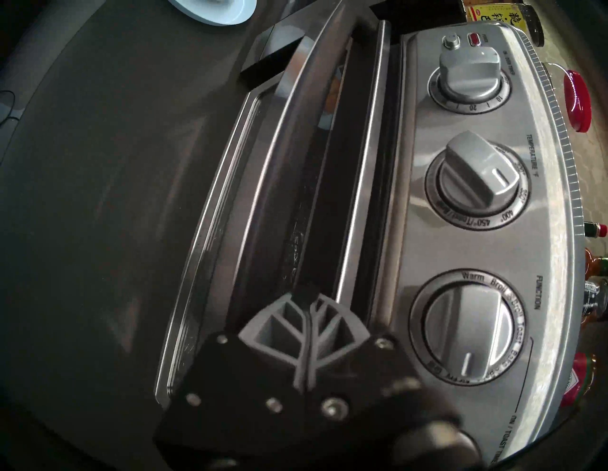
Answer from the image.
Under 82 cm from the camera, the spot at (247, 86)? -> Yes.
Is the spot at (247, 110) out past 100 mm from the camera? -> Yes.
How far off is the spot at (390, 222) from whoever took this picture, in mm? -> ~130 mm.
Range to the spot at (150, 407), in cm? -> ~24.0 cm.
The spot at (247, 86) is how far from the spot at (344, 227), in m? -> ~0.316 m.
